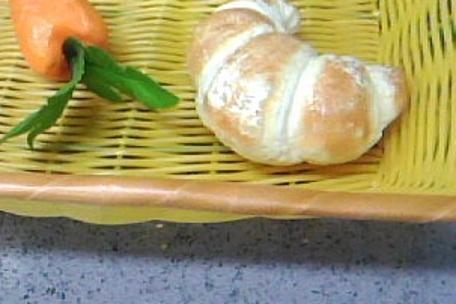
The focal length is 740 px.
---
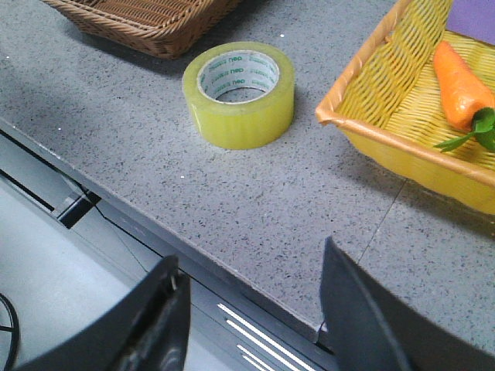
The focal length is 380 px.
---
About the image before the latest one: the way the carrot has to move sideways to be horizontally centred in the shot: right.
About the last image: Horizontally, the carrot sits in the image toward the right.
